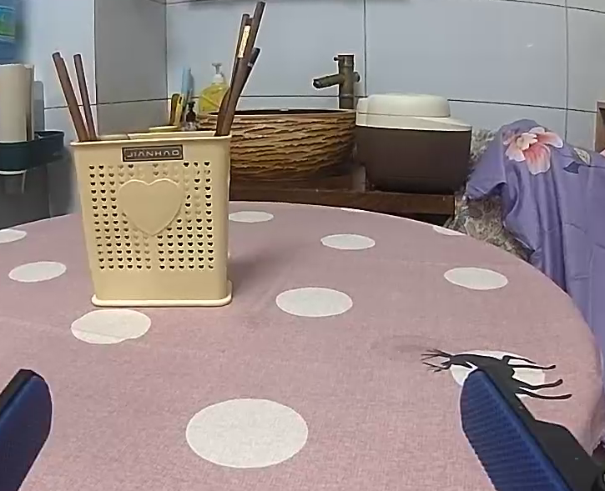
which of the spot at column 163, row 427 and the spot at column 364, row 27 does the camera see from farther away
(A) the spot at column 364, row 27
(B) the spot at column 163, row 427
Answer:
(A) the spot at column 364, row 27
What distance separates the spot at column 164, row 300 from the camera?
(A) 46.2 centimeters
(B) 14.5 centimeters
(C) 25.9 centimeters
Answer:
(A) 46.2 centimeters
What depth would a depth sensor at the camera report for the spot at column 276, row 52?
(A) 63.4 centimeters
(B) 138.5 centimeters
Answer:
(B) 138.5 centimeters
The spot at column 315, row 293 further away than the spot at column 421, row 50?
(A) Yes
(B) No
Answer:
(B) No
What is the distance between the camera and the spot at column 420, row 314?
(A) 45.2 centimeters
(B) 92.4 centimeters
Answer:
(A) 45.2 centimeters
